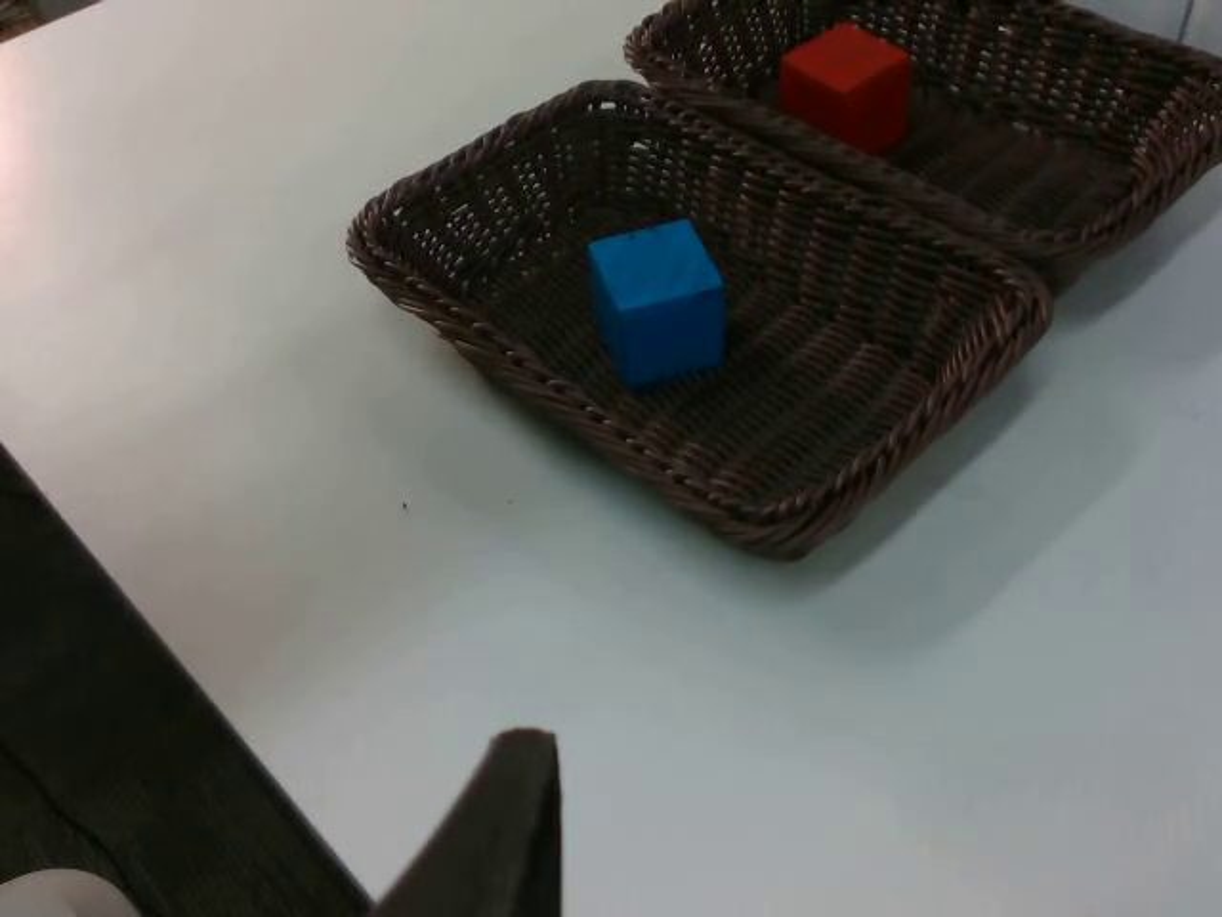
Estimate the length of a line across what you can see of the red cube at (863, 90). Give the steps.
Physical span ≈ 7.4 cm
Edges: (788, 53), (909, 113)
Span in pixels = √((909 − 788)² + (113 − 53)²) = 135 px
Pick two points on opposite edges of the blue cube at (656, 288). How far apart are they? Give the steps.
Physical span ≈ 6.9 cm
Edges: (643, 230), (678, 377)
Span in pixels = √((678 − 643)² + (377 − 230)²) = 151 px
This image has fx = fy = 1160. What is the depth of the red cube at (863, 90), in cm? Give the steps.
Depth = focal length × physical span ÷ span in pixels = 1160 × 7.4 ÷ 135 = 63.6 cm
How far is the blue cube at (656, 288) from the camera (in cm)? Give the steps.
Depth = focal length × physical span ÷ span in pixels = 1160 × 6.9 ÷ 151 = 53.0 cm
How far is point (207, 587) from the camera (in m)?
0.498
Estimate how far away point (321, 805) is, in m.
0.428
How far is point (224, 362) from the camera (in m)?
0.594
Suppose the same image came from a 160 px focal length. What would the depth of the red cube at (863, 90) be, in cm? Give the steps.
Depth = focal length × physical span ÷ span in pixels = 160 × 7.4 ÷ 135 = 8.8 cm
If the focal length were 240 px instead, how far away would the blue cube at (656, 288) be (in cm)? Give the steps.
Depth = focal length × physical span ÷ span in pixels = 240 × 6.9 ÷ 151 = 11.0 cm
